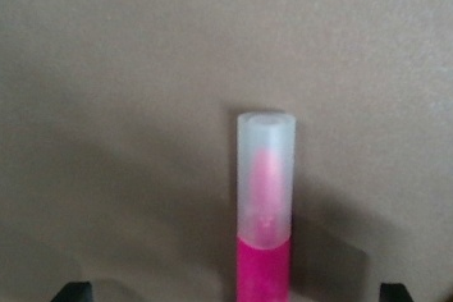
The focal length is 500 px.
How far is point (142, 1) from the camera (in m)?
0.129
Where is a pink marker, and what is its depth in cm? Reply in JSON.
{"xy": [266, 135], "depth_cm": 13.3}
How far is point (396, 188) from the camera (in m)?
0.144
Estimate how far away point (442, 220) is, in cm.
14.8
